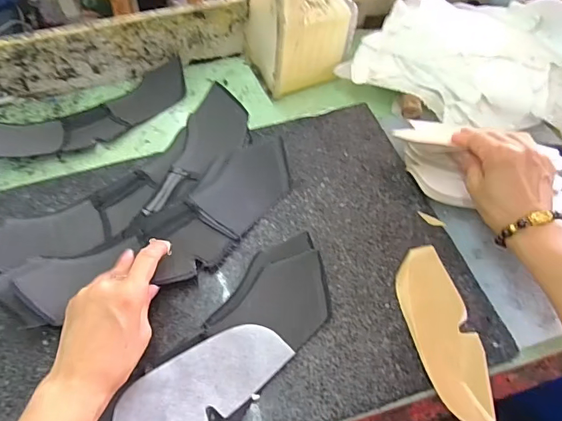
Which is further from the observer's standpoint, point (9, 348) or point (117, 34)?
point (117, 34)

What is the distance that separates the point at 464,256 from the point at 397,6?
387mm

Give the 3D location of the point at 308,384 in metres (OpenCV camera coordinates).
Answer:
(0.023, 0.153, 0.387)

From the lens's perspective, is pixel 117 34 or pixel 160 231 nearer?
pixel 160 231

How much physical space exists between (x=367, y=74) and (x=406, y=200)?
196 mm

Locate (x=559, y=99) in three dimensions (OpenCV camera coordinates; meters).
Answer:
(0.351, -0.142, 0.563)

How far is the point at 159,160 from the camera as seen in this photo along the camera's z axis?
0.492 meters

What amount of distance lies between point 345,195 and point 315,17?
8.94 inches

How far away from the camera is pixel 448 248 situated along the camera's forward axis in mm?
461

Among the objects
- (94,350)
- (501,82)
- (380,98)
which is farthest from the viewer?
(380,98)

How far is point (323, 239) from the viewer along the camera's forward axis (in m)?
0.460

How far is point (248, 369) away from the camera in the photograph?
37.8 cm

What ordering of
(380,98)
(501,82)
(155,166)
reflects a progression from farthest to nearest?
1. (380,98)
2. (501,82)
3. (155,166)

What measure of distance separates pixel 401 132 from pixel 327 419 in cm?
31.4

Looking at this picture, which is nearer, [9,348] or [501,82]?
[9,348]

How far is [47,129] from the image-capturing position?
55.3cm

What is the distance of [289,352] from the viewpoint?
383mm

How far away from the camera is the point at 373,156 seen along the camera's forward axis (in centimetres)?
51.8

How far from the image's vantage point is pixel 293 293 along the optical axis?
0.416m

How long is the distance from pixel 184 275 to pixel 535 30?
1.927 feet

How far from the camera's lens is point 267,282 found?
1.374ft

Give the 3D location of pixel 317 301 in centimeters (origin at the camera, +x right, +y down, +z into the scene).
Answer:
(3.3, 8.6, 41.3)

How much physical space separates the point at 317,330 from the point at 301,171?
0.185 metres
